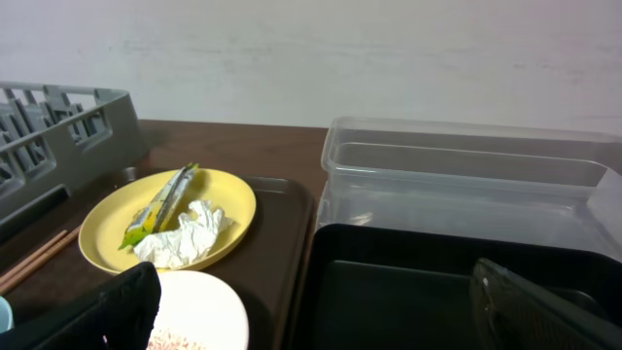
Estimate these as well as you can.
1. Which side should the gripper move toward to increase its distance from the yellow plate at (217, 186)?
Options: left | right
right
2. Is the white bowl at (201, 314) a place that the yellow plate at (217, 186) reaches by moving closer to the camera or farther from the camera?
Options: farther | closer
closer
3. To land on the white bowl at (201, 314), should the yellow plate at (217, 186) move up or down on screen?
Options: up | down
down
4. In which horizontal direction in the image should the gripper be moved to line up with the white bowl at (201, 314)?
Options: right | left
left
